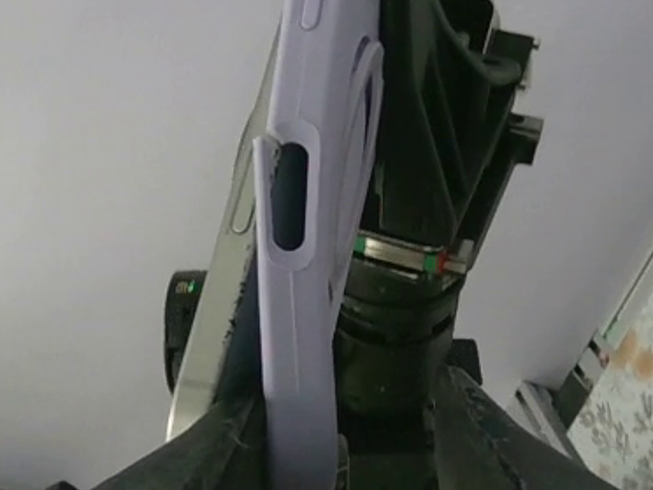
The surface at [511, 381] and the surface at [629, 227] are 0.202 meters apart.
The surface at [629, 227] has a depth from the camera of 0.736 meters.
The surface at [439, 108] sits 0.222 meters from the camera.
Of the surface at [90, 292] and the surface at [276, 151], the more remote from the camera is the surface at [90, 292].
